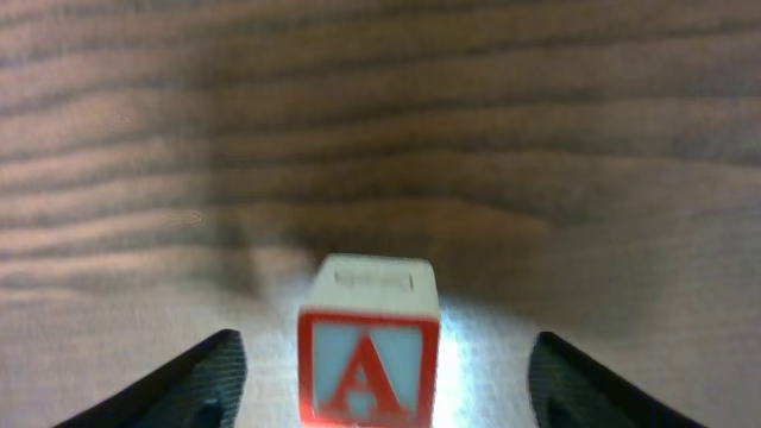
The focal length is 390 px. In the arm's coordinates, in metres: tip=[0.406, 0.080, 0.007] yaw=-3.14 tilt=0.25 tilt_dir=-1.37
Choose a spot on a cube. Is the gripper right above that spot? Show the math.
Cube: pixel (369, 314)
Spot straight below the gripper: (378, 351)
Gap right in the picture ≈ -0.001 m
Gap up in the picture ≈ 0.015 m
Picture right, in the arm's axes = (cos(yaw), sin(yaw)) = (cos(-3.14), sin(-3.14)) = (-1.000, -0.002)
Picture up, in the arm's axes = (-sin(yaw), cos(yaw)) = (0.002, -1.000)
Move = gap right × picture right + gap up × picture up = -0.001 × (-1.000, -0.002) + 0.015 × (0.002, -1.000) = (0.001, -0.015) m
New position = tip + move = (0.406, 0.080) + (0.001, -0.015) = (0.407, 0.065) m
Length of the move = √(0.001² + (-0.015)²) = 0.015 m
Lined up (within 0.02 m)? 0.015 < 0.02, so yes
